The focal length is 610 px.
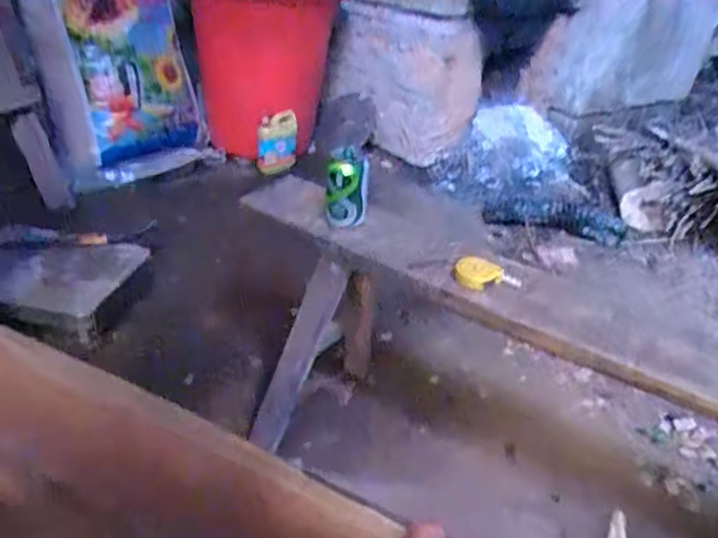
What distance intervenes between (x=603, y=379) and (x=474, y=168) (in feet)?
3.751

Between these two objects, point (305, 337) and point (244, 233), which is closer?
point (244, 233)

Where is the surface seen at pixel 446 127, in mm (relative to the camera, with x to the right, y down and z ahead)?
(341, -549, 2351)

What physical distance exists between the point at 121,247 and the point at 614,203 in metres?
1.662

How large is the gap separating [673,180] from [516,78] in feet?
2.732

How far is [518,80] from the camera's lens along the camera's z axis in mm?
2526

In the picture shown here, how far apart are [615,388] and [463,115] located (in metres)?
1.412

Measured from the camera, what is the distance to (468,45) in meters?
2.198

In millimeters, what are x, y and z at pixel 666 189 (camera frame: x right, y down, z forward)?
(1005, -259, 1978)

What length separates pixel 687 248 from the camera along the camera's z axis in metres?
1.903

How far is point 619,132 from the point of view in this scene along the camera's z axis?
2293mm

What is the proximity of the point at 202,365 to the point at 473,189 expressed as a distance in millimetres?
1499

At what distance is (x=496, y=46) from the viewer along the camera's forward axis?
92.93 inches

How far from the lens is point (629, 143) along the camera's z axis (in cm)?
225.4

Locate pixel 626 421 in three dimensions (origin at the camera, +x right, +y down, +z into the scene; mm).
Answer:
(563, 320, 1273)

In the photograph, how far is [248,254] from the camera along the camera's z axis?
3.205ft

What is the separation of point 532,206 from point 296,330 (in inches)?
51.64

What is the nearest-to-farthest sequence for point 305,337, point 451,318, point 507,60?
point 305,337 → point 451,318 → point 507,60

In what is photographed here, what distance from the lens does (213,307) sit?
1.037 m

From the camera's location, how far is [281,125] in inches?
88.22

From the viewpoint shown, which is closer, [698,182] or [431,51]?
[698,182]

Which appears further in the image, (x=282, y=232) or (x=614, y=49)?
(x=614, y=49)

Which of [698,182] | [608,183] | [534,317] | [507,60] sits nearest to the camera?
[534,317]
